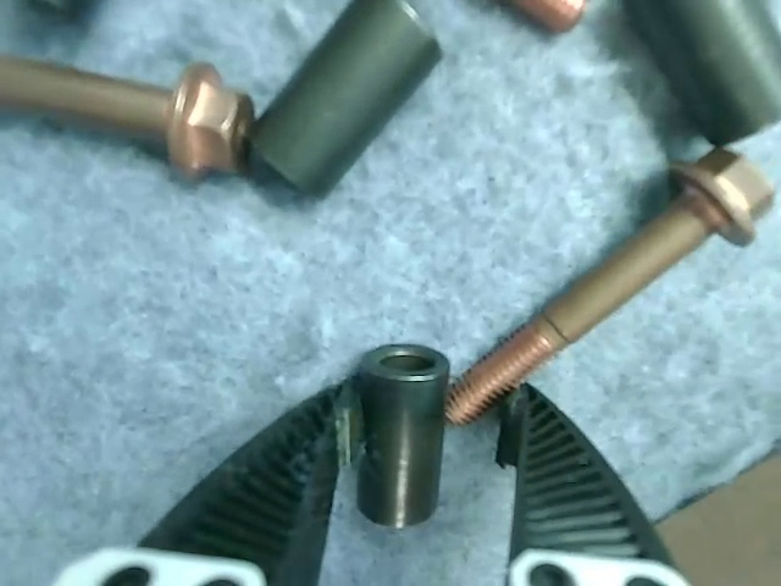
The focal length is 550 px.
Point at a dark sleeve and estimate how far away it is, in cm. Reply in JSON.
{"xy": [402, 441], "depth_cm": 10.7}
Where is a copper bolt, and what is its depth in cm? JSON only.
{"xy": [622, 275], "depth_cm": 10.9}
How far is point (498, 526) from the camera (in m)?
0.131
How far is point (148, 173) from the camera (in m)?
0.106
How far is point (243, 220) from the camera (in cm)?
10.9
